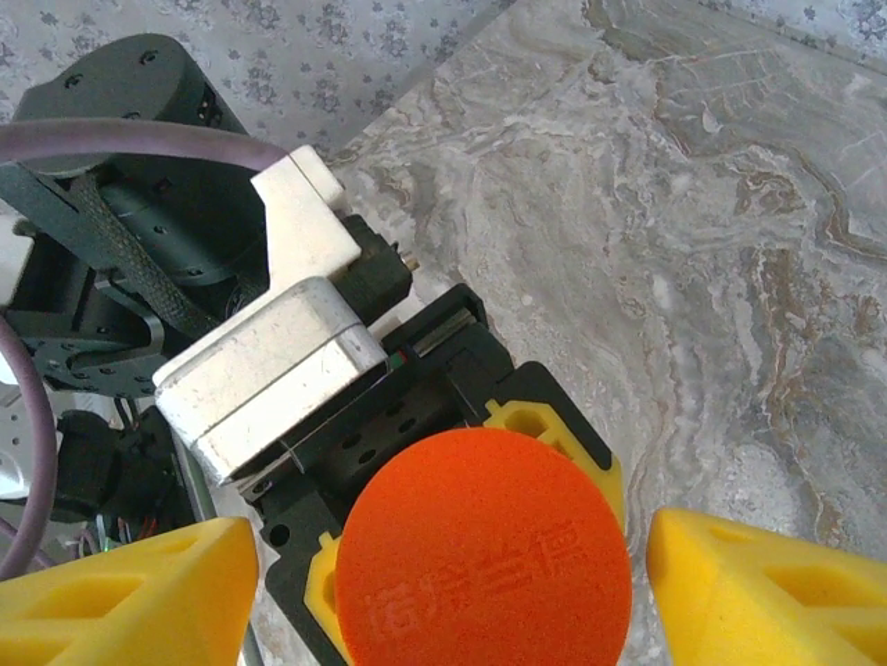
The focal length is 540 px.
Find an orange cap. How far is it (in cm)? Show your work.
Position in the image: (485, 555)
Endpoints: (340, 547), (625, 547)
Apparent size = 625 - 340 = 285 px
Real size: about 4.7 cm
Distance from the camera = focal length * real size / apparent size = 540 * 4.7 / 285 = 8.9 cm
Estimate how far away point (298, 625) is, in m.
0.144
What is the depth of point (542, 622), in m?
0.083
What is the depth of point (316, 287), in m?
0.108
